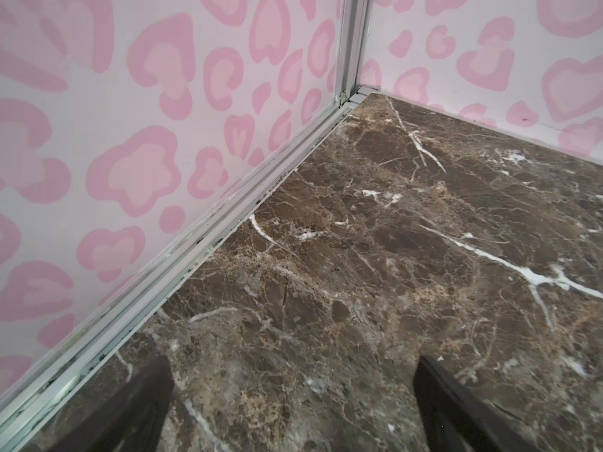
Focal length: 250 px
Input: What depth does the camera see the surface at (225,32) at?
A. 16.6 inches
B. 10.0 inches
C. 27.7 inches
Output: B.
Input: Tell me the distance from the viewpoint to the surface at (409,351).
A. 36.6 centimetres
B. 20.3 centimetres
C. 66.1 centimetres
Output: B.
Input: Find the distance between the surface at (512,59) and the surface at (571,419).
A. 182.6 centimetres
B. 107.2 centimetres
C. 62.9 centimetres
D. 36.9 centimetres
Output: D.
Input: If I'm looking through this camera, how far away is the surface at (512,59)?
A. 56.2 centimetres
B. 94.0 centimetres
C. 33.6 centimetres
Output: C.
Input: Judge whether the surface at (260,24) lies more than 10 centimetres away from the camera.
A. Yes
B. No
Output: A.
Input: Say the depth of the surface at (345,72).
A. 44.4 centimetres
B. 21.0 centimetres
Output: A.
